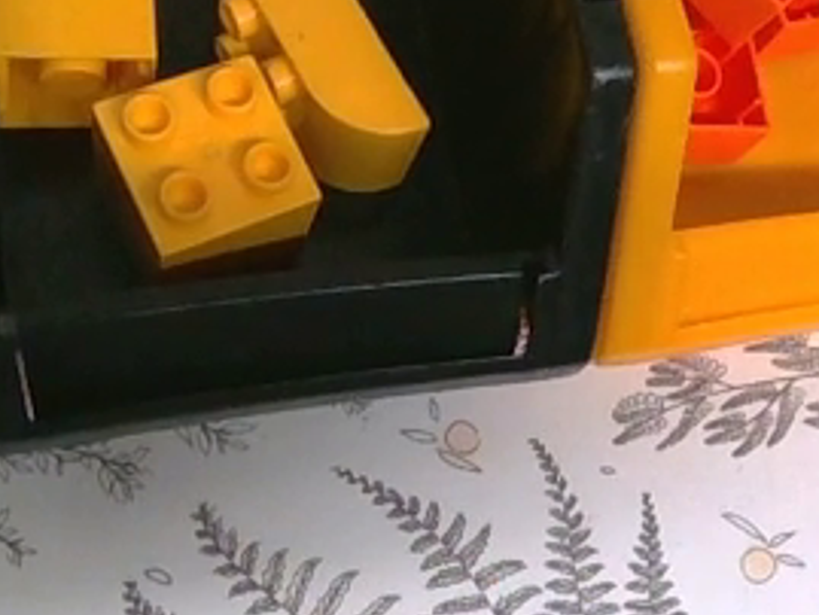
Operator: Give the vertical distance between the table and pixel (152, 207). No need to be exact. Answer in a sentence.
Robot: Its height is 41mm.
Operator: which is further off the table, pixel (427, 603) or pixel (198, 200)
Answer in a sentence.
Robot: Pixel (198, 200) is higher.
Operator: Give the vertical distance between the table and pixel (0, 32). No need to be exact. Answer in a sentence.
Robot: It's 35mm up.
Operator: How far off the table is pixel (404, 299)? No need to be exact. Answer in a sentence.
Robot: Its height is 43mm.
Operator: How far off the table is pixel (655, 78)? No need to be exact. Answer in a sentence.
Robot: It's 78mm up.
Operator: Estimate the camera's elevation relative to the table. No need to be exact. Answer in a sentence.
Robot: The camera is at 245mm.
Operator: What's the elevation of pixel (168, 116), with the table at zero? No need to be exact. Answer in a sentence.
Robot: It's 43mm up.
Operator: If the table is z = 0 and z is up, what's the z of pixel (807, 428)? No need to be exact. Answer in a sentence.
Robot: It's 0mm up.
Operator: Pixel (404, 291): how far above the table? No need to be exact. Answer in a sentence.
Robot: It's 44mm up.
